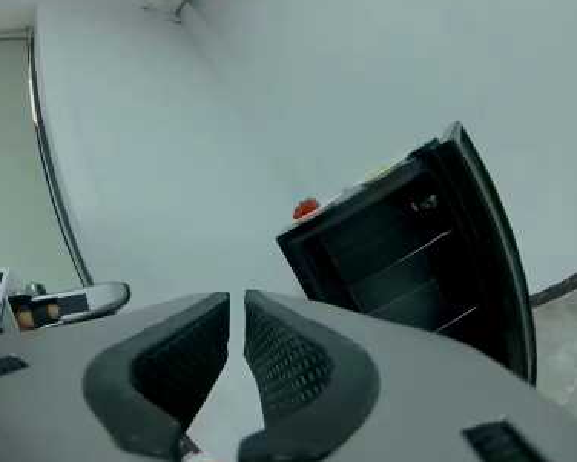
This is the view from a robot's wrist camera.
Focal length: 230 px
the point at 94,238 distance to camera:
55 centimeters
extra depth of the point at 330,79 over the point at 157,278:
28 centimeters
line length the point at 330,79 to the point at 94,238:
116 centimeters
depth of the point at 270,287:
101 centimeters
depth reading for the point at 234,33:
105 centimeters
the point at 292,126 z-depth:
114 centimeters
